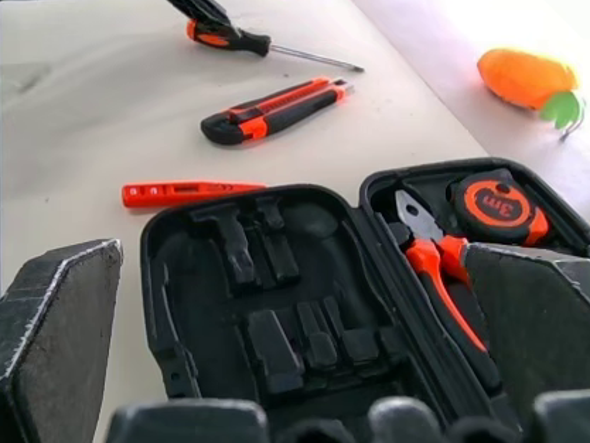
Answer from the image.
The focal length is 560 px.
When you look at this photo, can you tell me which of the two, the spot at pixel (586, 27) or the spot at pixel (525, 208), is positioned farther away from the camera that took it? spot at pixel (586, 27)
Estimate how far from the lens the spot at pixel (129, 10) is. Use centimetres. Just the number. 56.3
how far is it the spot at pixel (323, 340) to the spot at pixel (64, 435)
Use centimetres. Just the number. 24.2
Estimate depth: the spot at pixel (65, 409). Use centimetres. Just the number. 6.7
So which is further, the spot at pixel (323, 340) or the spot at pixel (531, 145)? spot at pixel (531, 145)
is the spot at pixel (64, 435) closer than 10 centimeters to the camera Yes.
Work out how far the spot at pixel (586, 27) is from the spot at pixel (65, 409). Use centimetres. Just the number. 70.7
